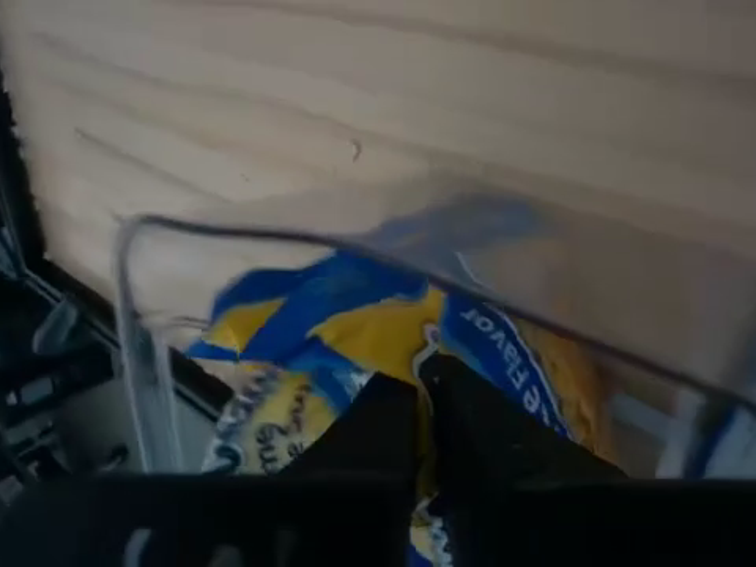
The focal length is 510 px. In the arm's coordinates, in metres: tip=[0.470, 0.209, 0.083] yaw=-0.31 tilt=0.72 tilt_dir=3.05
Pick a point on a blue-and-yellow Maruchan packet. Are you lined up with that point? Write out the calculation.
Blue-and-yellow Maruchan packet: at (323, 322)
Going straight down, the gripper lands at: (578, 256)
Offset right in the picture ≈ -0.023 m
Offset up in the picture ≈ 0.008 m (as if seen from straight overhead; perspective puts the point's pixel below the landing spot)
Picture right, in the arm's axes = (cos(yaw), sin(yaw)) = (cos(-0.31), sin(-0.31)) = (0.952, -0.305)
Picture up, in the arm's axes = (-sin(yaw), cos(yaw)) = (0.305, 0.952)
Move = offset right · picture right + offset up · picture up = -0.023 · (0.952, -0.305) + 0.008 · (0.305, 0.952) = (-0.019, 0.015) m
Goal = tip + move = (0.470, 0.209) + (-0.019, 0.015) = (0.451, 0.224) m
Length of the move = √((-0.019)² + 0.015²) = 0.024 m
Lined up (within 0.02 m)? 0.024 ≥ 0.02, so no
